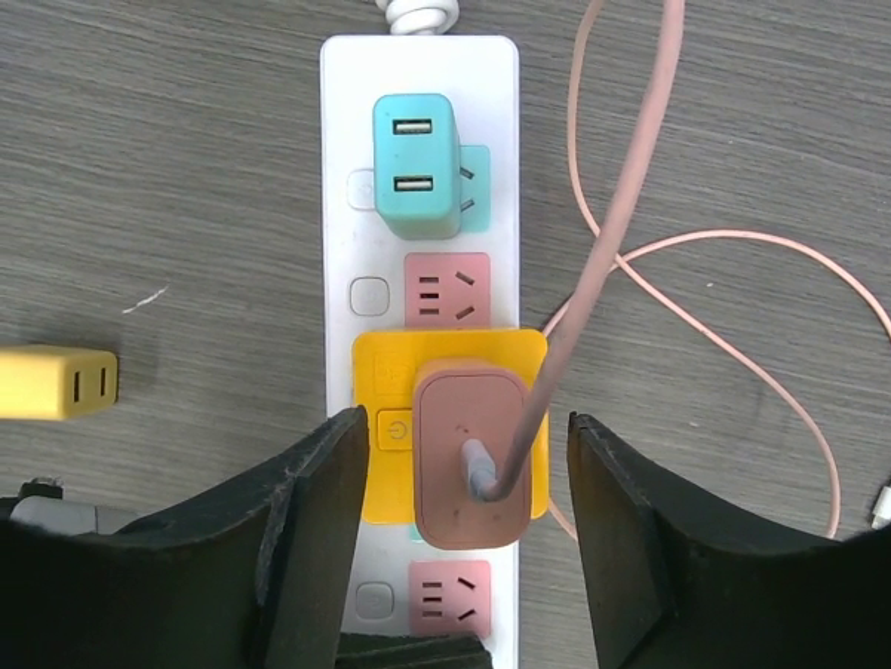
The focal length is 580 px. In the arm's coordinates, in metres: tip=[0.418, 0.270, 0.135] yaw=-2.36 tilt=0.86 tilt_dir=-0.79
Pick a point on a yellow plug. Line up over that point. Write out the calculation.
Yellow plug: at (48, 381)
Spot straight below the gripper: (465, 425)
Error right in the image ≈ -0.161 m
Error up in the image ≈ 0.005 m
Image right, in the arm's axes = (cos(yaw), sin(yaw)) = (cos(-2.36), sin(-2.36)) = (-0.710, -0.704)
Image up, in the arm's axes = (-sin(yaw), cos(yaw)) = (0.704, -0.710)
Move = error right · image right + error up · image up = -0.161 · (-0.710, -0.704) + 0.005 · (0.704, -0.710) = (0.118, 0.110) m
Target = tip + move = (0.418, 0.270) + (0.118, 0.110) = (0.536, 0.380) m
Distance to move = √(0.118² + 0.110²) = 0.161 m
Lined up before the move (within 0.02 m)? 0.161 ≥ 0.02, so no
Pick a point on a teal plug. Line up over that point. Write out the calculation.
Teal plug: at (417, 149)
Spot straight below the gripper: (465, 425)
Error right in the image ≈ -0.017 m
Error up in the image ≈ 0.082 m
Image right, in the arm's axes = (cos(yaw), sin(yaw)) = (cos(-2.36), sin(-2.36)) = (-0.710, -0.704)
Image up, in the arm's axes = (-sin(yaw), cos(yaw)) = (0.704, -0.710)
Move = error right · image right + error up · image up = -0.017 · (-0.710, -0.704) + 0.082 · (0.704, -0.710) = (0.070, -0.046) m
Target = tip + move = (0.418, 0.270) + (0.070, -0.046) = (0.488, 0.224) m
Distance to move = √(0.070² + (-0.046)²) = 0.084 m
Lined up before the move (within 0.02 m)? 0.084 ≥ 0.02, so no
